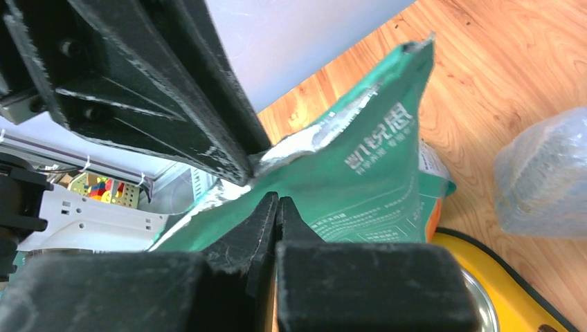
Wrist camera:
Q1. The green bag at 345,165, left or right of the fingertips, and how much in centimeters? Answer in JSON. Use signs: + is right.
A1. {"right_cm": 3.1}

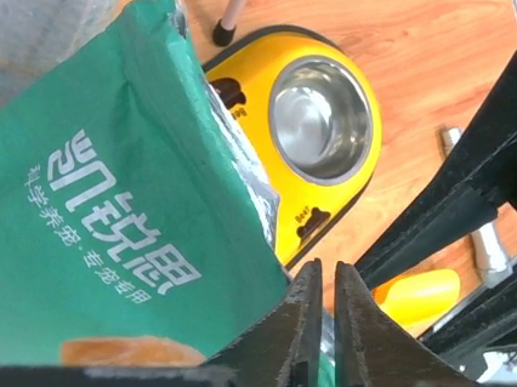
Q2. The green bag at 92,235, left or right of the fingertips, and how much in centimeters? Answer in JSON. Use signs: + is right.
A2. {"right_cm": -7.1}

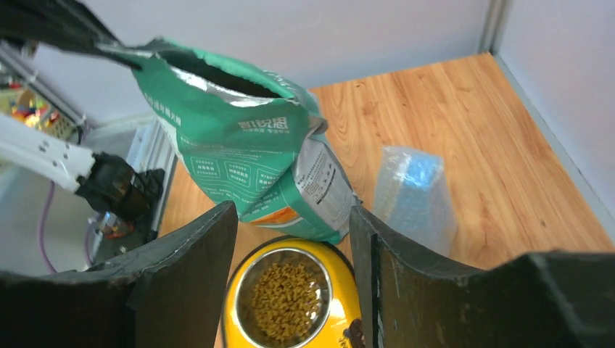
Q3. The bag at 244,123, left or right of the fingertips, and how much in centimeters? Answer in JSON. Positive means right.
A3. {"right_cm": -4.4}

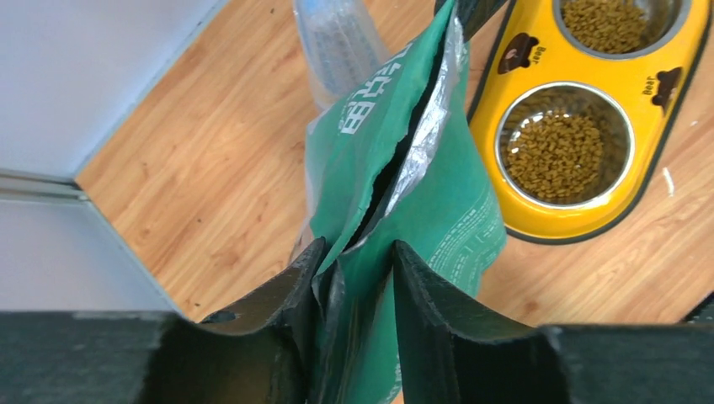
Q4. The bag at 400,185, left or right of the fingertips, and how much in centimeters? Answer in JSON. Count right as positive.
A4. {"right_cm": 1.4}

